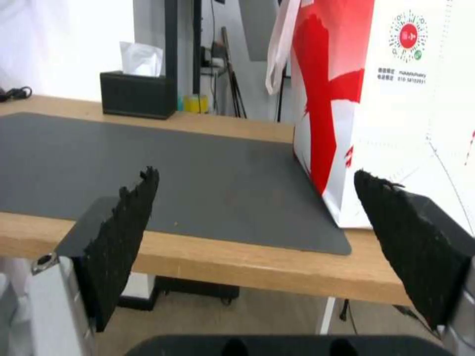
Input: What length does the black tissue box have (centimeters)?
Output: 23.1 cm
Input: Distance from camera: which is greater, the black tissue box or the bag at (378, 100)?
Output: The black tissue box
